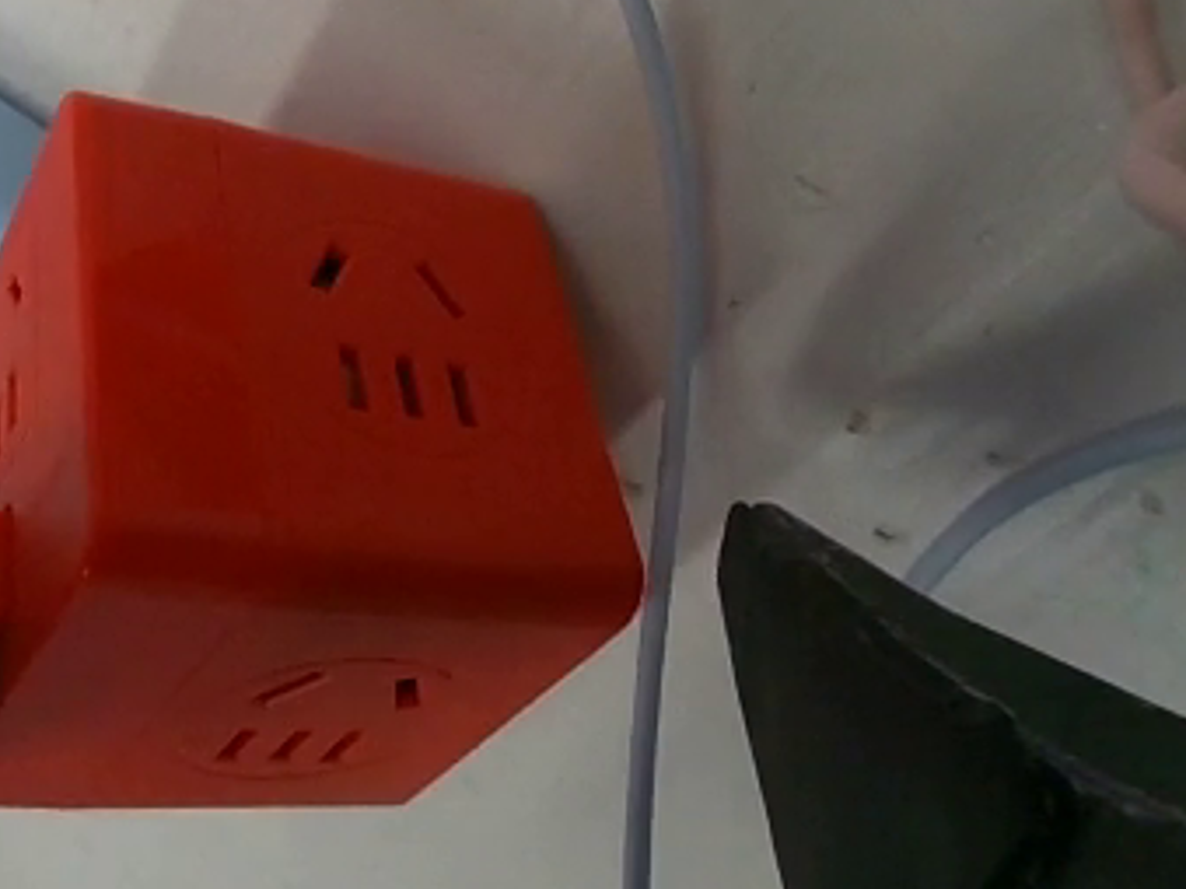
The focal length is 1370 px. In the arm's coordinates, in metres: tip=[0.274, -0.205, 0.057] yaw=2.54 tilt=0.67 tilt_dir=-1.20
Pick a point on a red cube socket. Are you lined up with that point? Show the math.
Red cube socket: pixel (281, 495)
Spot straight below the gripper: (342, 523)
Gap right in the image: about 0.007 m (as if seen from straight overhead; perspective puts the point's pixel left of the landing spot)
Gap up in the image: about 0.020 m
Image right, in the arm's axes = (cos(yaw), sin(yaw)) = (cos(2.54), sin(2.54)) = (-0.824, 0.566)
Image up, in the arm's axes = (-sin(yaw), cos(yaw)) = (-0.566, -0.824)
Move = gap right * image right + gap up * image up = 0.007 * (-0.824, 0.566) + 0.020 * (-0.566, -0.824) = (-0.017, -0.013) m
New position = tip + move = (0.274, -0.205) + (-0.017, -0.013) = (0.257, -0.218) m
Length of the move = sqrt((-0.017)^2 + (-0.013)^2) = 0.021 m
Lined up (within 0.02 m)? 0.021 >= 0.02, so no
